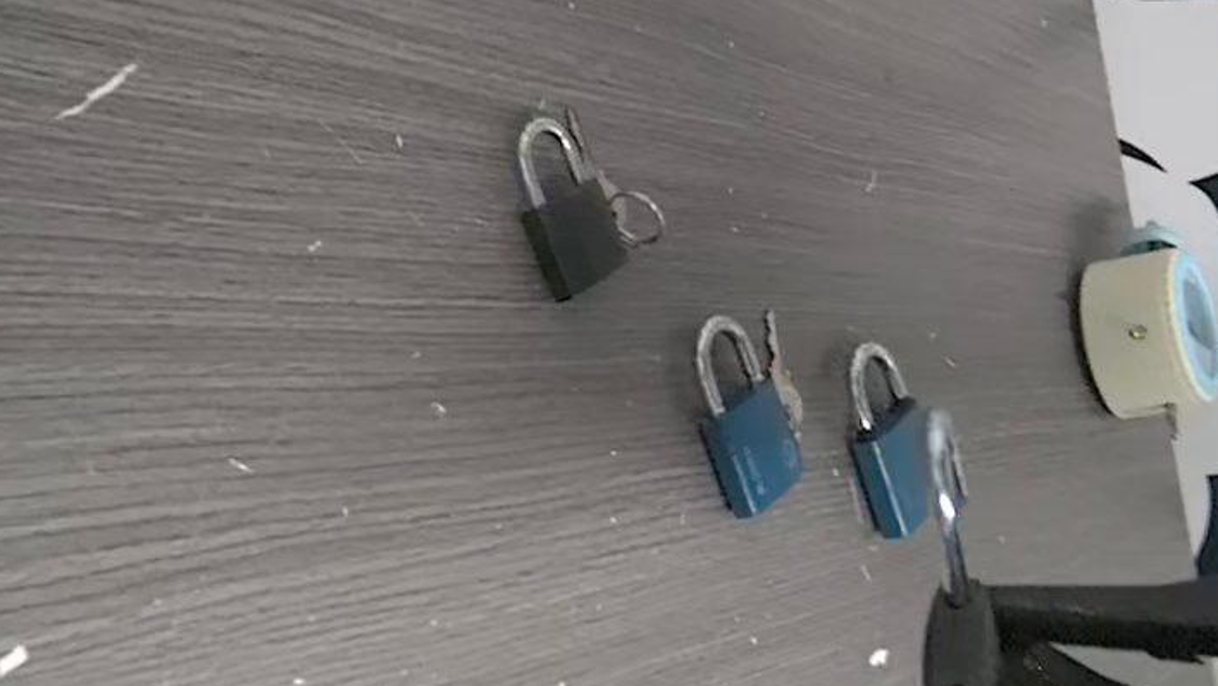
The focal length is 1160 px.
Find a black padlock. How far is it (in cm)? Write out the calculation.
Position in the image: (572, 218)
Edges: (521, 134), (618, 266)
Span in pixels = sqrt((618 - 521)^2 + (266 - 134)^2) = 164 px
Physical span ≈ 4.9 cm
Depth = focal length * physical span / span in pixels = 1160 * 4.9 / 164 = 34.7 cm
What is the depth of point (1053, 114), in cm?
68.5
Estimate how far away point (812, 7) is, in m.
0.505
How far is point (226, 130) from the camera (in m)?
0.286
